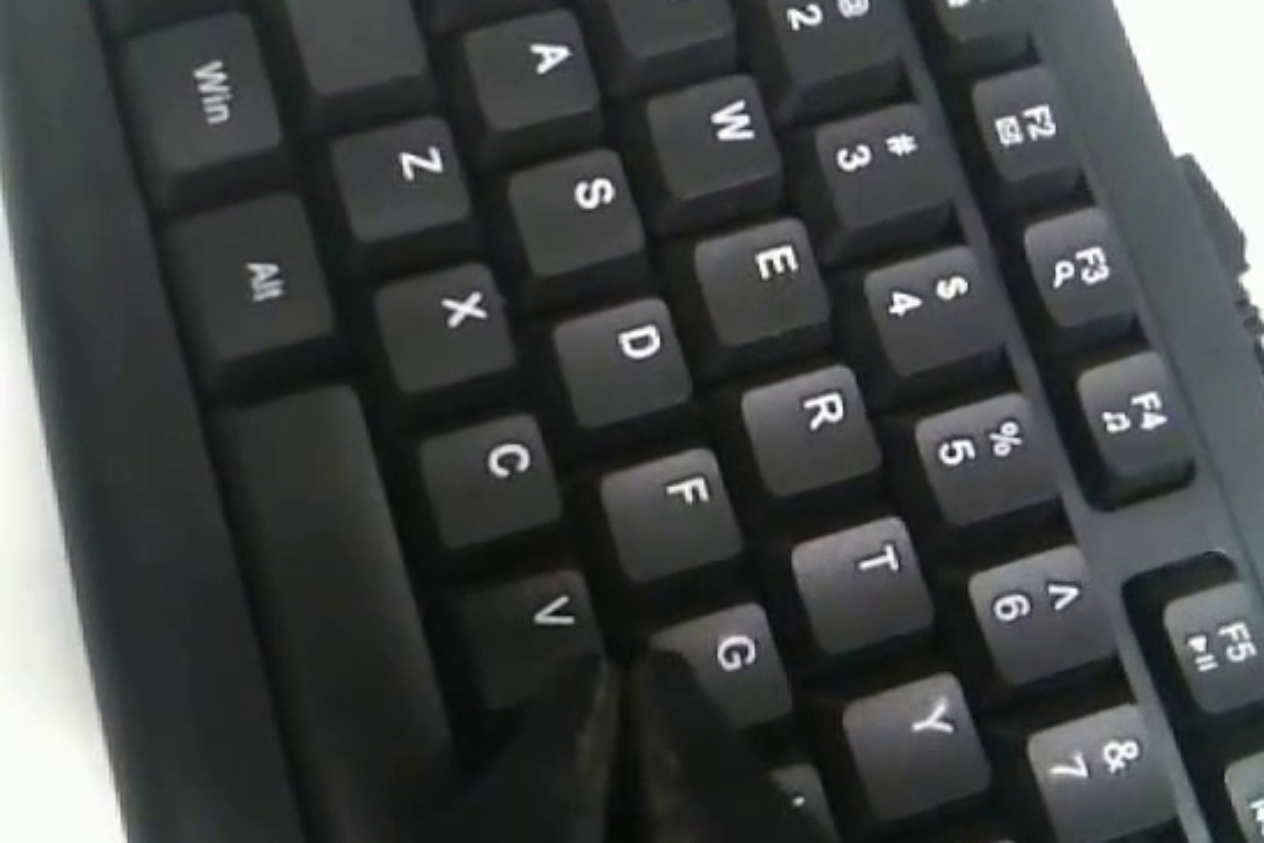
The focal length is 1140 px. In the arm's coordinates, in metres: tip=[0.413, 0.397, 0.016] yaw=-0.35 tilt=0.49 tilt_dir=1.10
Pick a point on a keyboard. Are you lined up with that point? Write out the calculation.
Keyboard: pixel (510, 325)
Where the gripper would land: (617, 787)
Error right in the image ~ -0.013 m
Error up in the image ~ 0.054 m
Image right, in the arm's axes = (cos(yaw), sin(yaw)) = (cos(-0.35), sin(-0.35)) = (0.939, -0.343)
Image up, in the arm's axes = (-sin(yaw), cos(yaw)) = (0.343, 0.939)
Move = error right * image right + error up * image up = -0.013 * (0.939, -0.343) + 0.054 * (0.343, 0.939) = (0.006, 0.055) m
Goal = tip + move = (0.413, 0.397) + (0.006, 0.055) = (0.419, 0.452) m
Distance to move = sqrt(0.006**2 + 0.055**2) = 0.055 m
Lined up (within 0.02 m)? 0.055 >= 0.02, so no
